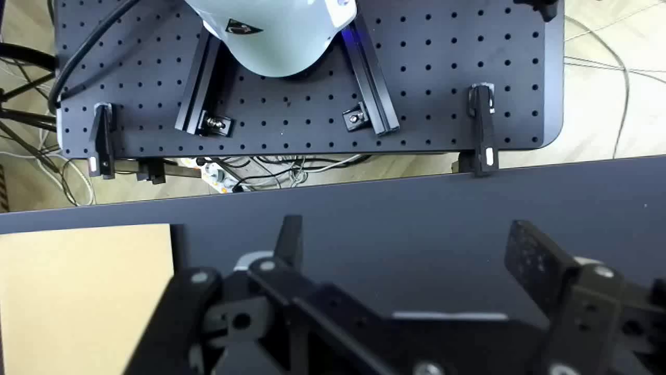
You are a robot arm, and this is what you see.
<question>Report the depth value at the surface at [23, 169]. [inches]</question>
<answer>The surface at [23, 169] appears at a camera distance of 59.5 in.</answer>
<question>Distance of the surface at [376, 71] from the lens? [inches]</question>
<answer>The scene depth at the surface at [376, 71] is 18.2 in.</answer>
<question>How far is the surface at [245, 274] from where the picture was taken? [inches]</question>
<answer>The surface at [245, 274] sits 4.5 in from the camera.</answer>
